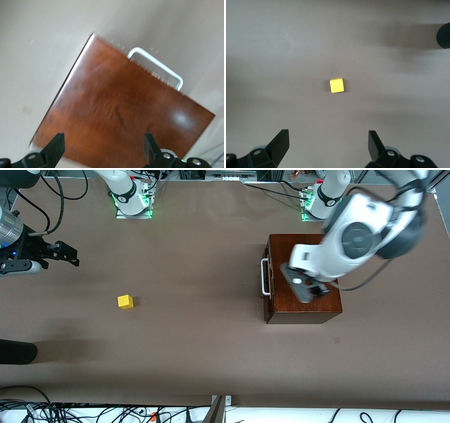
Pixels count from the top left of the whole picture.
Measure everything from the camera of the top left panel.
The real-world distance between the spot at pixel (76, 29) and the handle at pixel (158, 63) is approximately 30.4 centimetres.
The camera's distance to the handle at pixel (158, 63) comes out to 49.0 centimetres.
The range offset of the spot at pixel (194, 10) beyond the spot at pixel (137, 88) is 18.6 centimetres.
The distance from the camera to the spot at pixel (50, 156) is 11.8 centimetres.
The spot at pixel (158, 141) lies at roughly 31.5 centimetres from the camera.
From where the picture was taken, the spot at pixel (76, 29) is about 42.8 centimetres away.
